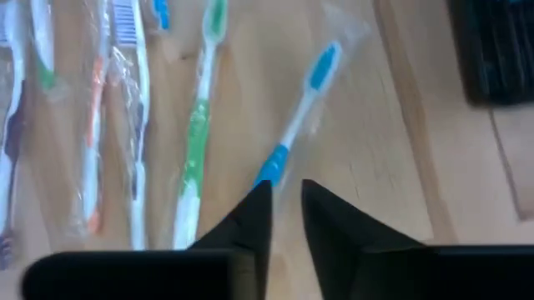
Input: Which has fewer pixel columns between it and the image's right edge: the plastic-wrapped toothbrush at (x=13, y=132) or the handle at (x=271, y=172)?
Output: the handle
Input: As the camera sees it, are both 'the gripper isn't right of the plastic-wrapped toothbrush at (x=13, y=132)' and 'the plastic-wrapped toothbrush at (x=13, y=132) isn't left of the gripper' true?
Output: no
